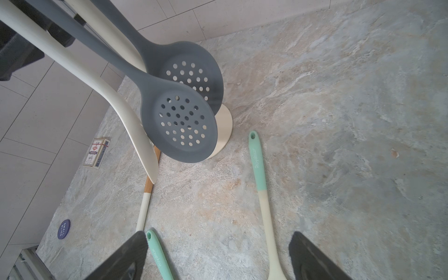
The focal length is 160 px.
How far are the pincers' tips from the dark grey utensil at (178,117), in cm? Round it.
14

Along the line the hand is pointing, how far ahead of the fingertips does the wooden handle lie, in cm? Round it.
22

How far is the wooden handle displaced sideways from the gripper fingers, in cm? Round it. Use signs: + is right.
-16

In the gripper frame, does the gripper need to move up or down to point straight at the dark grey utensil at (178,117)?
up

